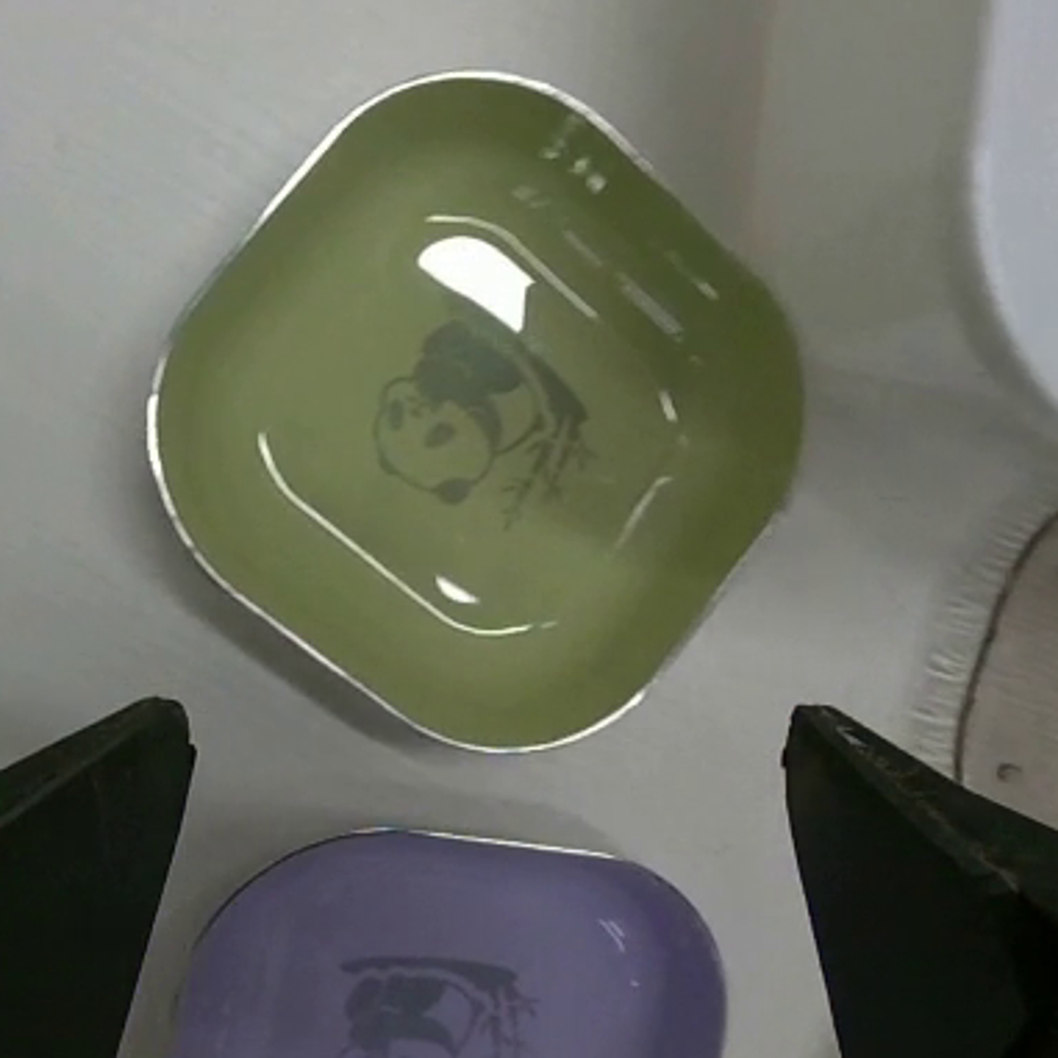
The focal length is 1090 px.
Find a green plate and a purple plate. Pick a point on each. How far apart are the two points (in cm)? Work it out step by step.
Green plate: at (476, 415), depth ≈ 29.4 cm
Purple plate: at (445, 1051), depth ≈ 30.8 cm
Difference across the image ≈ 17.8 cm
Depth difference = 30.8 - 29.4 = 1.4 cm
Total distance = √(difference across the image² + depth difference²) = √(17.8² + 1.4²) = 17.9 cm
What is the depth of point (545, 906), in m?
0.306
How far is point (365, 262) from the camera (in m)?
0.279
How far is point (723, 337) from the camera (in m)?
0.285
